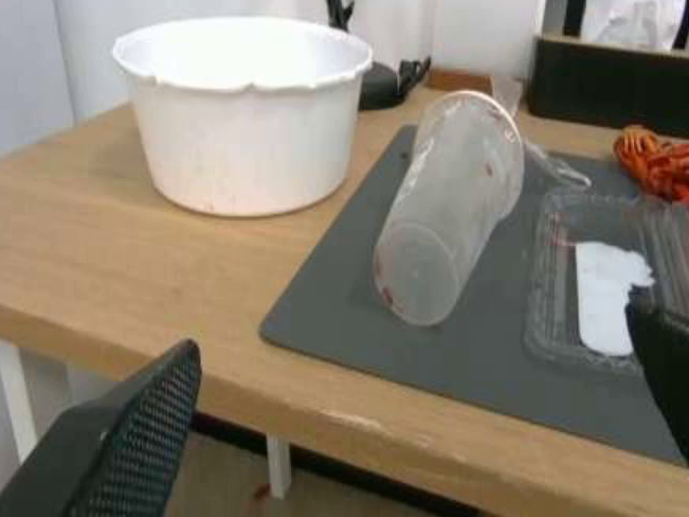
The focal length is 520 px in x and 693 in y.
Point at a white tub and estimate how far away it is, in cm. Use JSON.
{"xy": [246, 101], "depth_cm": 37.8}
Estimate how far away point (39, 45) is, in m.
0.966
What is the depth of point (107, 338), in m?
0.312
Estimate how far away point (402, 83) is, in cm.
73.4
